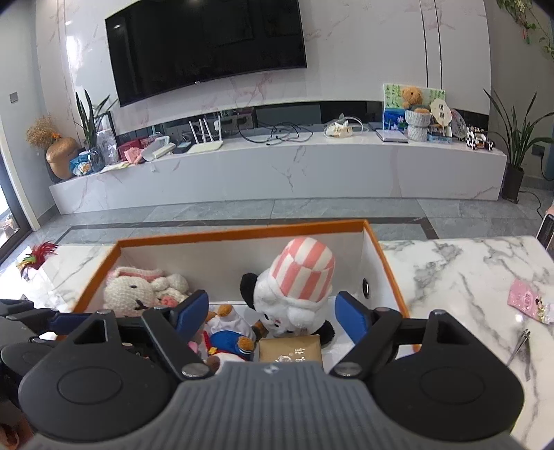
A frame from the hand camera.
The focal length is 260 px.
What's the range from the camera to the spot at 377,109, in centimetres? 127.7 centimetres
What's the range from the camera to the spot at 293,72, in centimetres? 119.1 centimetres
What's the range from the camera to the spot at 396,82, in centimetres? 112.9 centimetres
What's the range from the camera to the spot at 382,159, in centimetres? 119.1 centimetres
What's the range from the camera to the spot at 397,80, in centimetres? 112.3 centimetres
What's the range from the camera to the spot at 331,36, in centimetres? 104.2 centimetres
